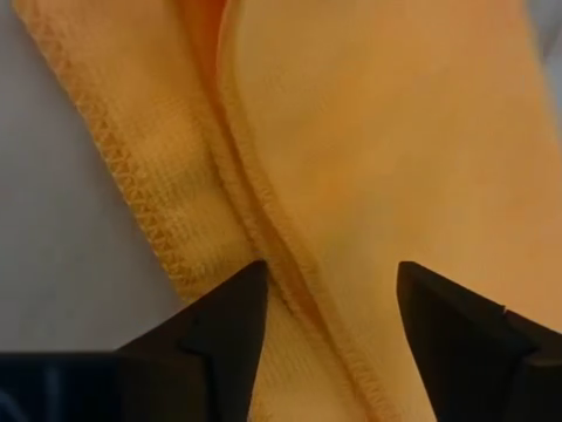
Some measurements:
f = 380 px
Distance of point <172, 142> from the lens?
0.09 metres

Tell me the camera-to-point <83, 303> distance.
0.09 metres

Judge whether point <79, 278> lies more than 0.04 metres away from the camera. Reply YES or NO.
YES

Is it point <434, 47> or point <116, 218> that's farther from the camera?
Point <434, 47>

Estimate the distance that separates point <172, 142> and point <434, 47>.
0.10 metres

